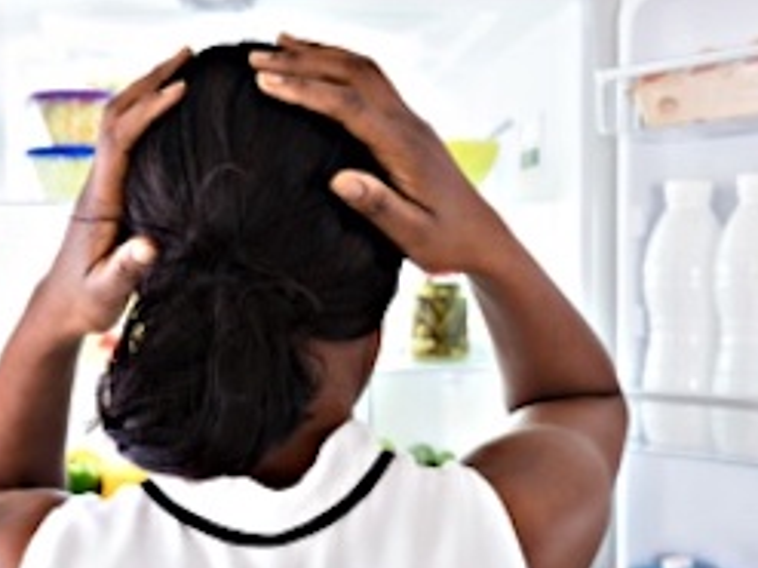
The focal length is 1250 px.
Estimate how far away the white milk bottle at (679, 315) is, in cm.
137.7
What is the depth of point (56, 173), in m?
1.492
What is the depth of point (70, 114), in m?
1.494
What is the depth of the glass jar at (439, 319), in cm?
163.4
